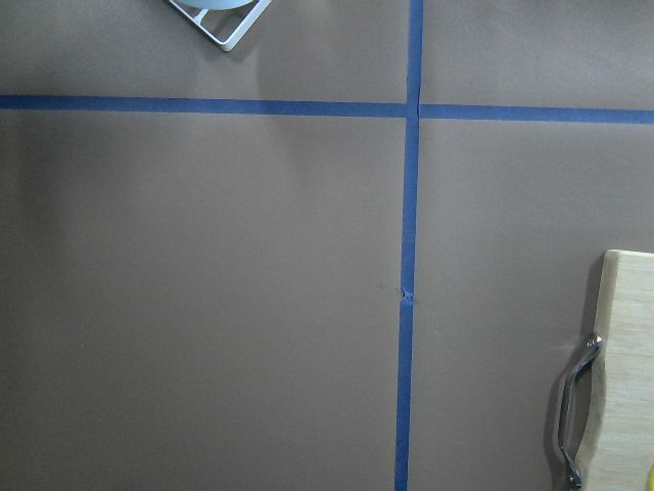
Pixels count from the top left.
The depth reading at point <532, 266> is 350mm.
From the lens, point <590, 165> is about 346mm away.
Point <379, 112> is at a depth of 341mm.
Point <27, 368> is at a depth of 348mm.
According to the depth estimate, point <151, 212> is 343mm from the camera.
